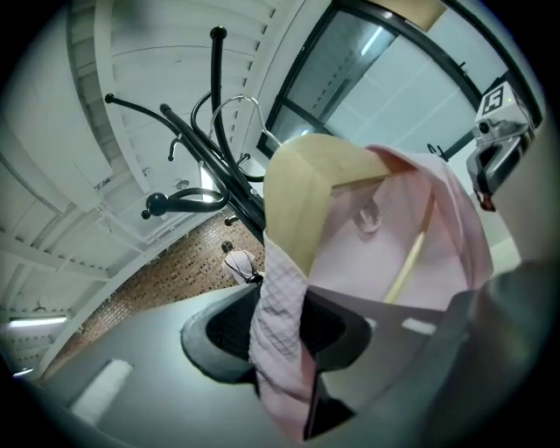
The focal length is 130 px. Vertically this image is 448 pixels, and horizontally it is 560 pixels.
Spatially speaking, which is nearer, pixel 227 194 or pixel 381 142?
pixel 227 194

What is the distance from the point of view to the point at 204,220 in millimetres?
2736

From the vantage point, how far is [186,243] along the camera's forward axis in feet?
7.89

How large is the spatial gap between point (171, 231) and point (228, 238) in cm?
123.0

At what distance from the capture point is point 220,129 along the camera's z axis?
16.0cm

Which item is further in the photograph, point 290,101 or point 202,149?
point 290,101

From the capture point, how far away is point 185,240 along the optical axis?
2.42 metres

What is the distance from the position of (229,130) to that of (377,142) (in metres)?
2.18

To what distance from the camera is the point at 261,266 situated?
285.4 cm

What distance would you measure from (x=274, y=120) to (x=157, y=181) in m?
2.08

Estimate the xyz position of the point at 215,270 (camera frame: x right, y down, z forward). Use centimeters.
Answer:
(-123.3, 98.7, 243.5)

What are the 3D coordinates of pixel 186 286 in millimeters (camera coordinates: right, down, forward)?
(-1720, 1238, 2092)

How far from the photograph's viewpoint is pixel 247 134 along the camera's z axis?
6.358 feet

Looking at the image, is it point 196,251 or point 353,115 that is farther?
point 196,251

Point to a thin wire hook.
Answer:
[260, 114]

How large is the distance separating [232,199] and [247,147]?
2.48m

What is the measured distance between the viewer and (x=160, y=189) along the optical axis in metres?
1.62

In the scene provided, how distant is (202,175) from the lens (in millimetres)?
1624
